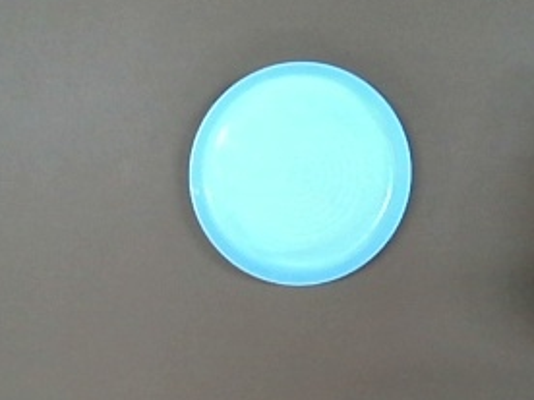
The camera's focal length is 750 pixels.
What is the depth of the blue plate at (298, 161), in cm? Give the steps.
Physical size ≈ 18.5 cm
Edge pixels: (300, 62), (300, 285)
Apparent size = 285 - 62 = 223 px
Distance = focal length · physical size / apparent size = 750 · 18.5 / 223 = 62.2 cm
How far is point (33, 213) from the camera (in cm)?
66.3
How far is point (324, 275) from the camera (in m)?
0.647
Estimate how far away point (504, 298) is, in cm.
65.8
